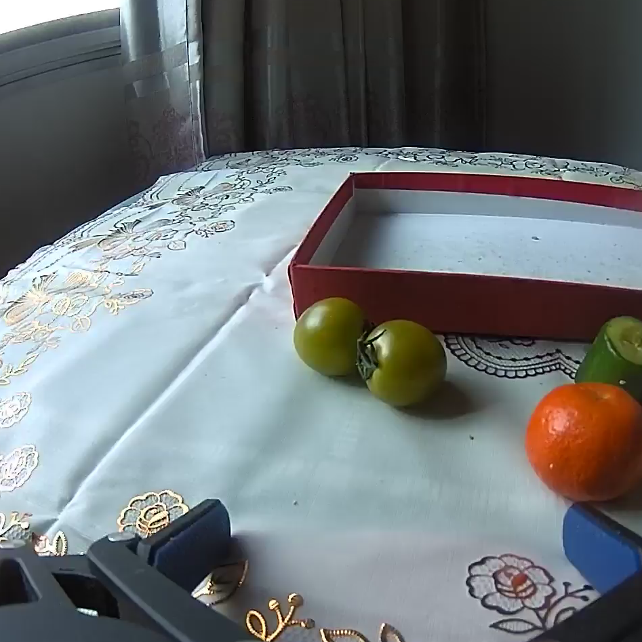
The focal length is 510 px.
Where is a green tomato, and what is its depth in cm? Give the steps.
Pixel: (402, 359)
Edges: (377, 327), (426, 397)
Apparent span = sqrt((426 - 377)^2 + (397 - 327)^2) = 85 px
Real span ≈ 3.3 cm
Distance from the camera = focal length * real span / apparent span = 510 * 3.3 / 85 = 19.8 cm
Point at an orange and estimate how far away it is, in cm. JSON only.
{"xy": [590, 436], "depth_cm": 14.6}
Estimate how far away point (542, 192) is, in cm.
36.8
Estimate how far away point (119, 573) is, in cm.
7.8
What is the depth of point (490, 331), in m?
0.241
